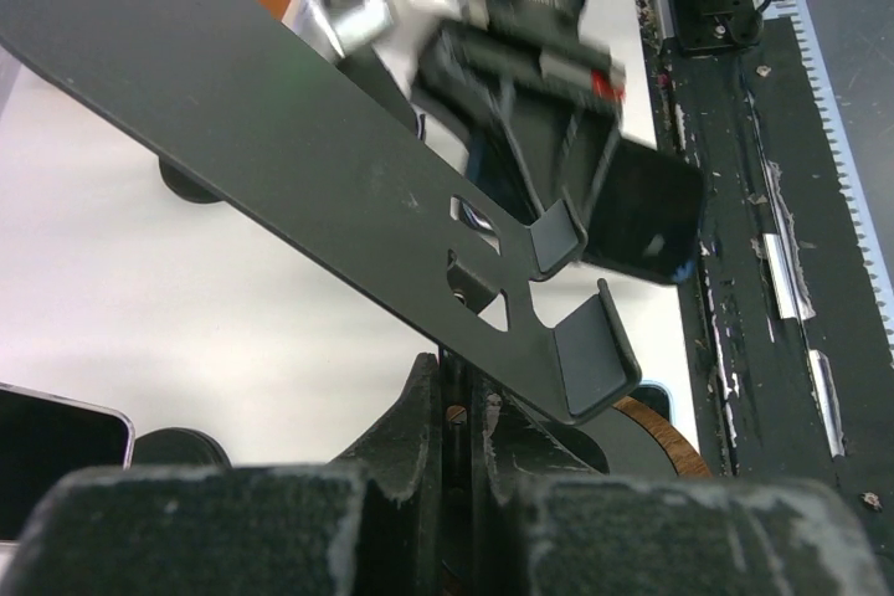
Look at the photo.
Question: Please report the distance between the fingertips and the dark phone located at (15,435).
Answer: approx. 24.5 cm

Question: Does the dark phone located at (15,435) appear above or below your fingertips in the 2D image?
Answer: below

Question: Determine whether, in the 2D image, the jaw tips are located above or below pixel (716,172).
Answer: below

